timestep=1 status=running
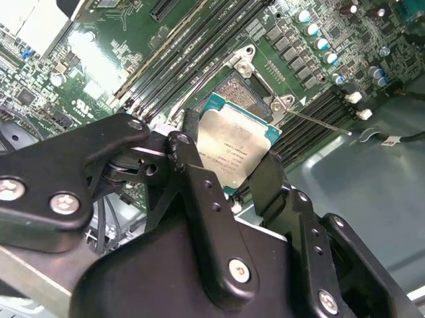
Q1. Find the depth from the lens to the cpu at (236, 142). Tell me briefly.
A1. Looks like 145 mm.

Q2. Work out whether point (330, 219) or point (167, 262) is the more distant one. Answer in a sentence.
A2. Point (330, 219) is the more distant one.

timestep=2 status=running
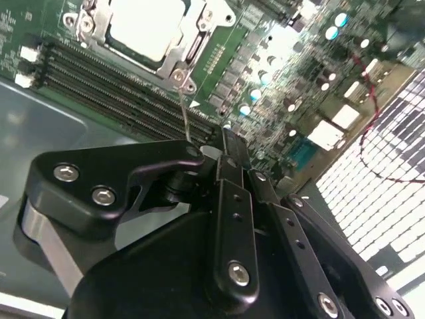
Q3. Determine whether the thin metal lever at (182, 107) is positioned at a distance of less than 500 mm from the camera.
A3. yes

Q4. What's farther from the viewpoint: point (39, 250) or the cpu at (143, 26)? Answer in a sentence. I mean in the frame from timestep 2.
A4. The cpu at (143, 26) is farther.

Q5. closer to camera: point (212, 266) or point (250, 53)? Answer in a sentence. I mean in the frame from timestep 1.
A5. Point (212, 266) is in front.

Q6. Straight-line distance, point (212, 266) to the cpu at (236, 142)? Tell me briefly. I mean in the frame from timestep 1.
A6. Somewhere around 92 mm.

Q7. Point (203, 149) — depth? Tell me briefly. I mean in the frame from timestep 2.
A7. 134 mm or so.

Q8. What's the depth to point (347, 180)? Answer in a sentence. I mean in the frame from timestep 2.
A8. The camera is 181 mm from point (347, 180).

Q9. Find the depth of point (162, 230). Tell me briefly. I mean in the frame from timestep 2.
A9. Close to 75 mm.

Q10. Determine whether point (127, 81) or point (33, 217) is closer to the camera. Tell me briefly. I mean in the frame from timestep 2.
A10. Point (33, 217).

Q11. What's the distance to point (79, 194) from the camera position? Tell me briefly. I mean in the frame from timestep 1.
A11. Roughly 64 mm from the viewpoint.

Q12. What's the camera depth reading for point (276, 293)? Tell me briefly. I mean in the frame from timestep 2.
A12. Roughly 70 mm from the viewpoint.

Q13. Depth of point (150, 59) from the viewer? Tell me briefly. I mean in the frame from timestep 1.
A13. 213 mm.

